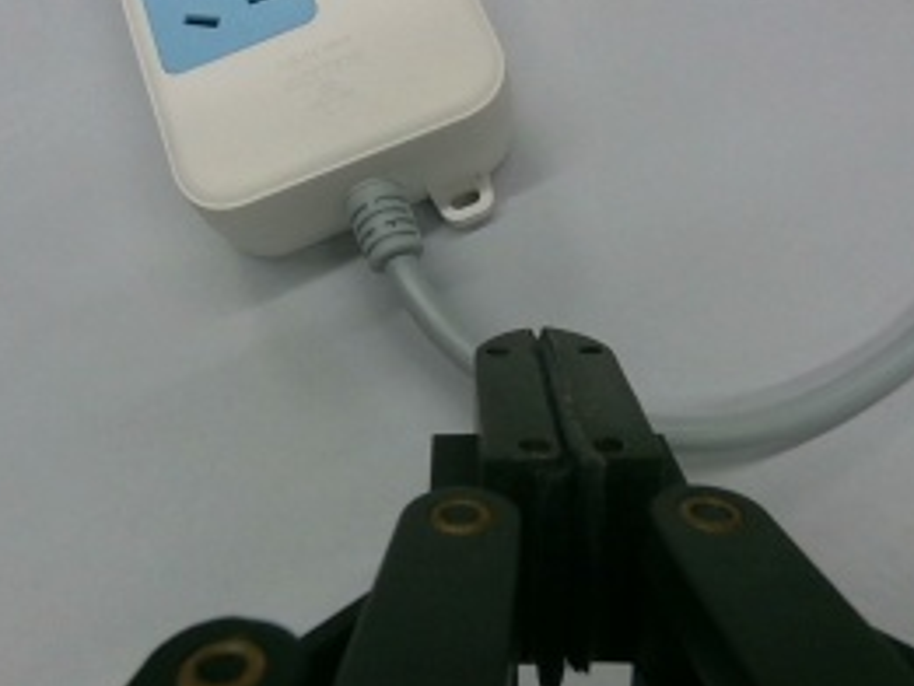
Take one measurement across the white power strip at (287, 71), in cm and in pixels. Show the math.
Actual size ≈ 7.2 cm
Edges: (151, 94), (497, 38)
Size in pixels = √((497 − 151)² + (94 − 38)²) = 351 px
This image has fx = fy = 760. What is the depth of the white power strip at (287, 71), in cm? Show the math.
Depth = focal length × actual size ÷ size in pixels = 760 × 7.2 ÷ 351 = 15.6 cm
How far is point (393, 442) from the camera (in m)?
0.164
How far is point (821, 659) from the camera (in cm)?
5.4
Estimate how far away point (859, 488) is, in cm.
15.4
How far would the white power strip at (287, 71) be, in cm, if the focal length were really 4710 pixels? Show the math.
Depth = focal length × actual size ÷ size in pixels = 4710 × 7.2 ÷ 351 = 96.6 cm
